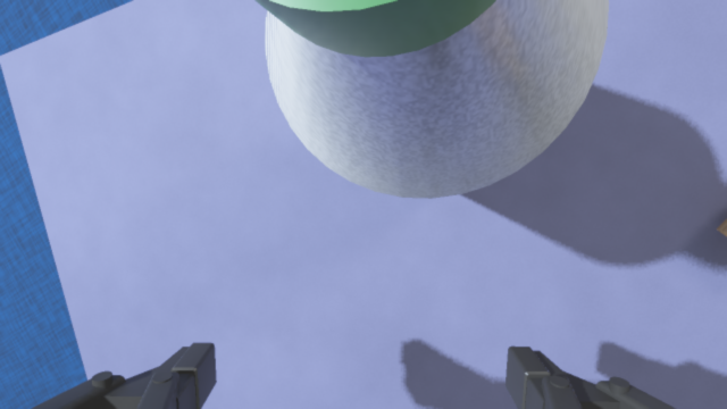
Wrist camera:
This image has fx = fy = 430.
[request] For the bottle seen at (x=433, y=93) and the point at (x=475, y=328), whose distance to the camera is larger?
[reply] the point at (x=475, y=328)
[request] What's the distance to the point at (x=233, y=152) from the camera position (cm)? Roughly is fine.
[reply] approx. 23cm
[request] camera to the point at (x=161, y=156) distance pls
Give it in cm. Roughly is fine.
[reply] approx. 24cm
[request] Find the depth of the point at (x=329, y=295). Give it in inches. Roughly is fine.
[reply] approx. 9in
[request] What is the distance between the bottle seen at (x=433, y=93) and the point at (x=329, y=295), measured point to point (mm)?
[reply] approx. 183mm
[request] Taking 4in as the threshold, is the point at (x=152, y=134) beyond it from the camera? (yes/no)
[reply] yes
